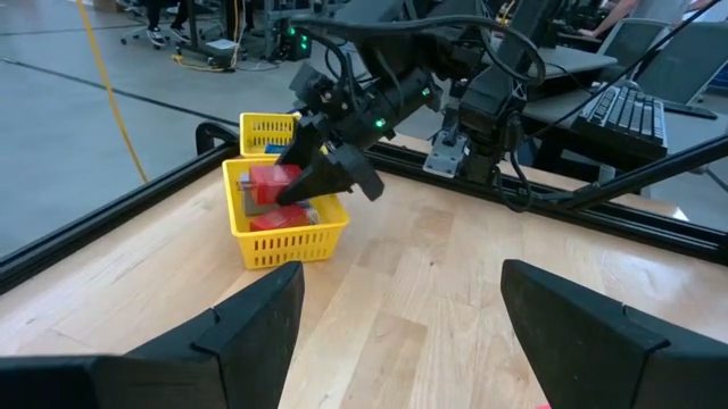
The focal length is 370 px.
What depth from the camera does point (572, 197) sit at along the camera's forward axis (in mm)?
532

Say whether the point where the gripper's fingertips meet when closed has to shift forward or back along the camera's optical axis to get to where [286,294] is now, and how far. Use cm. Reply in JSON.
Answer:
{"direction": "back", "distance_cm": 2.1}

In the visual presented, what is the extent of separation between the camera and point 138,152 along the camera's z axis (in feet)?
7.408

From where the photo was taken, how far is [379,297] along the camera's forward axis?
368mm

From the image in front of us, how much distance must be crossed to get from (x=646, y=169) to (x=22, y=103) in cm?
360.3

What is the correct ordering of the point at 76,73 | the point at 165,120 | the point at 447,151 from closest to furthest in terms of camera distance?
the point at 447,151
the point at 165,120
the point at 76,73

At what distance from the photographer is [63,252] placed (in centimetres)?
35.4

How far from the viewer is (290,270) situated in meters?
0.097

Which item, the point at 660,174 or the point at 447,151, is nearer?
the point at 660,174

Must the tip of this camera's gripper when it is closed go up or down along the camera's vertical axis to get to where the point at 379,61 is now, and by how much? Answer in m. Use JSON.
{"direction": "up", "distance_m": 0.156}

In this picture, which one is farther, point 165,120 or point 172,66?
point 172,66

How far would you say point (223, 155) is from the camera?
0.553 m

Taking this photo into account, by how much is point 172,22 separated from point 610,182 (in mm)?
5366

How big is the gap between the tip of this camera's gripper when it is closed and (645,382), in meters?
0.062

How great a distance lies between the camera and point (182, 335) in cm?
6.4

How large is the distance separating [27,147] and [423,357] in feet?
9.076

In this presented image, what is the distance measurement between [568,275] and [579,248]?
7.3 cm

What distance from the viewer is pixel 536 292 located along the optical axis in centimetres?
8.8

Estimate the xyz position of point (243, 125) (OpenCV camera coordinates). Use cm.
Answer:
(-18.1, -12.2, 54.0)

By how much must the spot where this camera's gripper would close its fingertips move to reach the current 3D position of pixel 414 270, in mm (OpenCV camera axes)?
(43, 50, 299)

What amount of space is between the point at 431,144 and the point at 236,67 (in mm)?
4057

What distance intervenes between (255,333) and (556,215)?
55.8cm

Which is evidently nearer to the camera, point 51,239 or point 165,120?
point 51,239

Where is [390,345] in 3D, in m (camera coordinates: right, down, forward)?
(0.021, 0.120, 0.321)

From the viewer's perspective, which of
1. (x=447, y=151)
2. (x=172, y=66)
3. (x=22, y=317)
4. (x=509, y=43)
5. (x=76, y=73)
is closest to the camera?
(x=22, y=317)

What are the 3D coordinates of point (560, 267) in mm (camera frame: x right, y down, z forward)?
(236, 72, 447)

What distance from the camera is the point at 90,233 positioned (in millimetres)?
378
